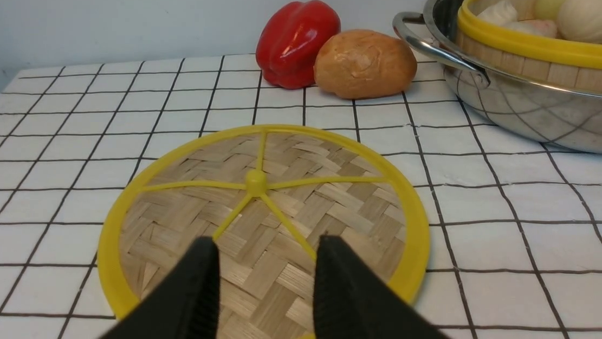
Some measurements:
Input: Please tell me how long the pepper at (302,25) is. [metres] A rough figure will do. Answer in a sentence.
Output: Based on the photo, the length of the pepper at (302,25) is estimated at 0.09 meters.
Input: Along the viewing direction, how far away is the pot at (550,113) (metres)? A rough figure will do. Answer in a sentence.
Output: The photo places the pot at (550,113) at a depth of 0.35 meters.
